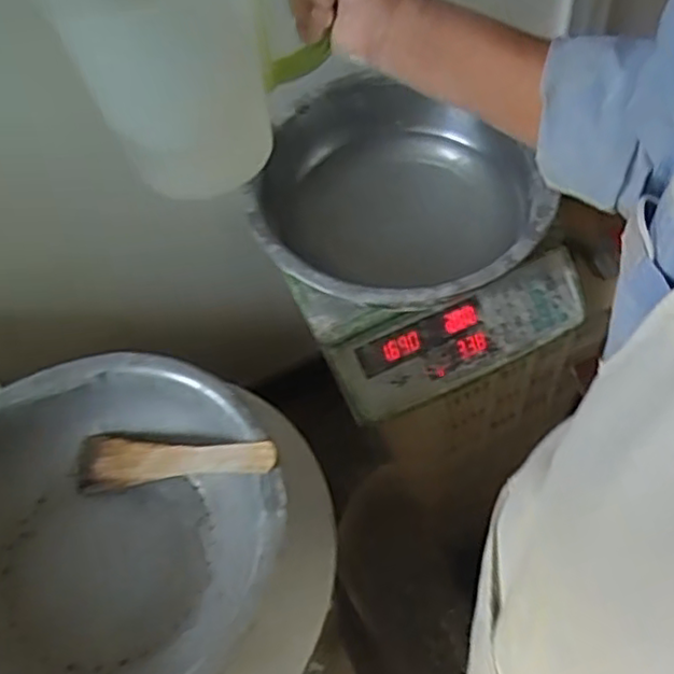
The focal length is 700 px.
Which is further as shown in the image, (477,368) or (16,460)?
(477,368)

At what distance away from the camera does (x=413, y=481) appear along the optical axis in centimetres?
115.9

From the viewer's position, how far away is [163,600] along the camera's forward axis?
63.2 cm

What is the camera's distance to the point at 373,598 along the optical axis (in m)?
1.245

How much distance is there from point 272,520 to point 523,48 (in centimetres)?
39.9

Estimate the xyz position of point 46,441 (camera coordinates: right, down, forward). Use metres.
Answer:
(-0.257, 0.091, 0.671)

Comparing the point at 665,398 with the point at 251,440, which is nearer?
the point at 665,398

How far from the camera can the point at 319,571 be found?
63.7 cm

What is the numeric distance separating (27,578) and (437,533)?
780 millimetres

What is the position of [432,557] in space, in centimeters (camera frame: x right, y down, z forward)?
(17.2, 38.6, 127.5)

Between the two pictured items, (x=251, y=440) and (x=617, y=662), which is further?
(x=251, y=440)

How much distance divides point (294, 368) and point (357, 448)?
196 mm

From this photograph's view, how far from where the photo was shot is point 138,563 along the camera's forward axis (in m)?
0.652

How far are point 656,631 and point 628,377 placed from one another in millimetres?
104

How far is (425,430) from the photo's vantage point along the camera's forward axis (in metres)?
1.054

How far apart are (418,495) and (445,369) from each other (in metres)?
0.478

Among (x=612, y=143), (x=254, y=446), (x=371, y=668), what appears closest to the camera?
(x=612, y=143)

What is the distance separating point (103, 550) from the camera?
0.659 metres

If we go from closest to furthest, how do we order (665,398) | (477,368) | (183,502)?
(665,398) < (183,502) < (477,368)

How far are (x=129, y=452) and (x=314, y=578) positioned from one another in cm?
19.8

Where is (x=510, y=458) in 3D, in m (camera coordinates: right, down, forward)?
(0.290, 0.199, 1.166)

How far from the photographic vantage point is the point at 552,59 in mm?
409

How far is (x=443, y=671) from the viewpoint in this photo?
124.7 cm
